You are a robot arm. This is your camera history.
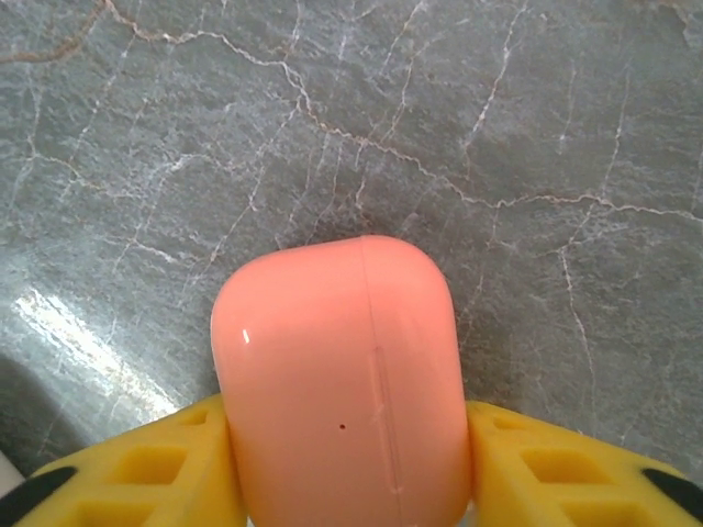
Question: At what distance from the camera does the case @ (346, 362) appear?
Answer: 7 centimetres

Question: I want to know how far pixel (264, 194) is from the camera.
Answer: 9 centimetres

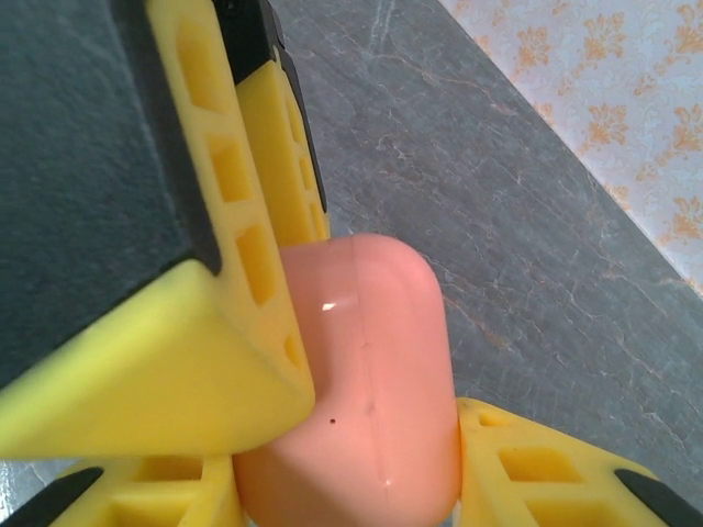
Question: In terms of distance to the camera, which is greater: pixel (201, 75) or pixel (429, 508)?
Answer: Pixel (429, 508)

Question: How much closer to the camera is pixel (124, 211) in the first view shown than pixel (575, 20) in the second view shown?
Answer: 41 centimetres

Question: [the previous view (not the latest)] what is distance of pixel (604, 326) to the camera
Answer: 9 centimetres

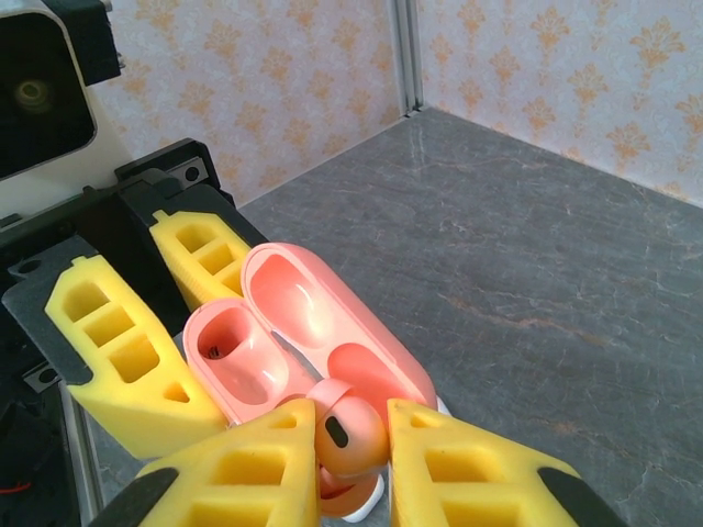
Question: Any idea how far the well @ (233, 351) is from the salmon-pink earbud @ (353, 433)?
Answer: 4 centimetres

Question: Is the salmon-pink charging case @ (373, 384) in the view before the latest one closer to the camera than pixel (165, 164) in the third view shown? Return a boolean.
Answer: True

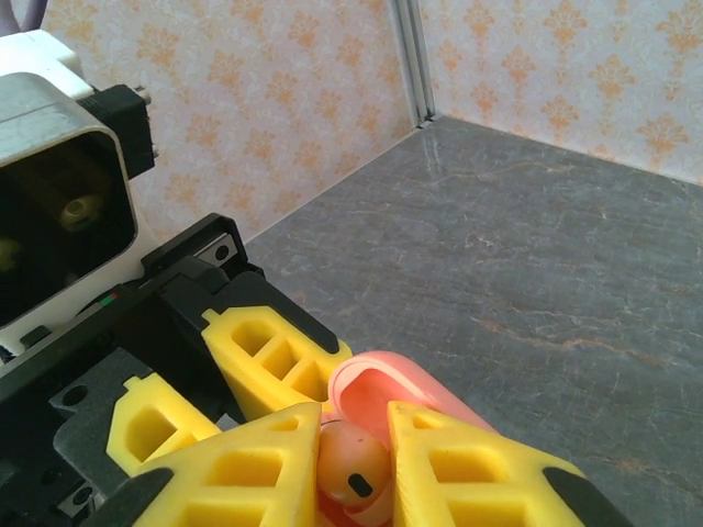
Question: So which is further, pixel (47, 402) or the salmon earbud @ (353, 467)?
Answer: Pixel (47, 402)

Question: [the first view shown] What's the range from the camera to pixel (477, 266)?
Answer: 9 centimetres

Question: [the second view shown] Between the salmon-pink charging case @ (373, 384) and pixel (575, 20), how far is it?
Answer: 58 centimetres

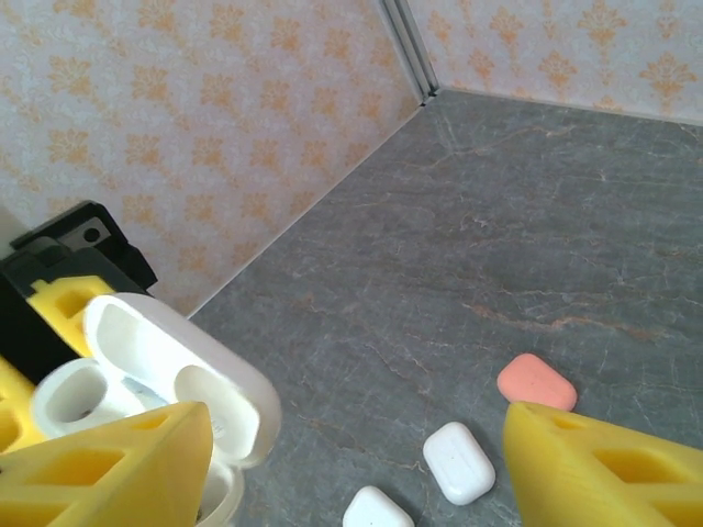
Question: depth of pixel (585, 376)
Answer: 35 centimetres

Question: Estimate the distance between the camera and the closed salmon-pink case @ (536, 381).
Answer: 35 centimetres

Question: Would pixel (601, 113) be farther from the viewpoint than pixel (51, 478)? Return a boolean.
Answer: True

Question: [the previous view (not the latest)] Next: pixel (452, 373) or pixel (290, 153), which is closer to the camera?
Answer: Pixel (452, 373)

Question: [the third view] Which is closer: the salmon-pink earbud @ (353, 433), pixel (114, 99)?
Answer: The salmon-pink earbud @ (353, 433)

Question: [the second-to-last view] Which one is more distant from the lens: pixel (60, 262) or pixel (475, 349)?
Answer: Pixel (475, 349)

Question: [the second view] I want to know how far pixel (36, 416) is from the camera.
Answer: 5 centimetres

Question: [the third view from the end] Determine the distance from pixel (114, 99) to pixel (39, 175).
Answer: 56 centimetres

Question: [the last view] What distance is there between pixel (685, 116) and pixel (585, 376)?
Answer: 35 centimetres

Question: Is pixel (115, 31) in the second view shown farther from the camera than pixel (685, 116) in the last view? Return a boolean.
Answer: False

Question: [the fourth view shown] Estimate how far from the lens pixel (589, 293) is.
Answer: 44 centimetres

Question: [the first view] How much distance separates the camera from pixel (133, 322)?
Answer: 9 centimetres

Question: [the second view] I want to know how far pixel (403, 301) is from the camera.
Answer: 7 centimetres

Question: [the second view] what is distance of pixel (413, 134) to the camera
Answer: 48 centimetres

